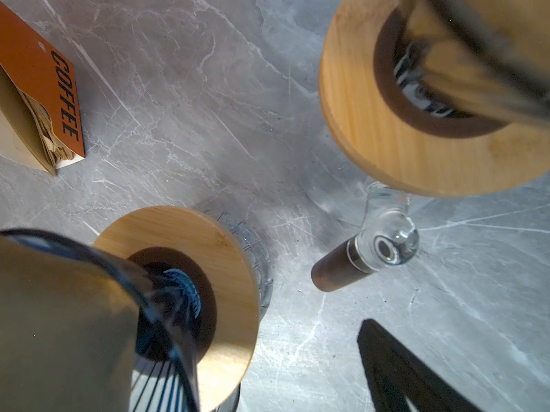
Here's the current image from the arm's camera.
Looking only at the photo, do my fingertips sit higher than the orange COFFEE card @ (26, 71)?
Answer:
No.
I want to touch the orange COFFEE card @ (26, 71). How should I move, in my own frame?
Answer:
For the jaws to reach the orange COFFEE card @ (26, 71), they need to travel 183 mm left, 90 mm up and 161 mm forward.
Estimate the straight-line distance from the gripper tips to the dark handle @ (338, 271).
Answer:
The dark handle @ (338, 271) sits 71 mm from the gripper's fingertips.
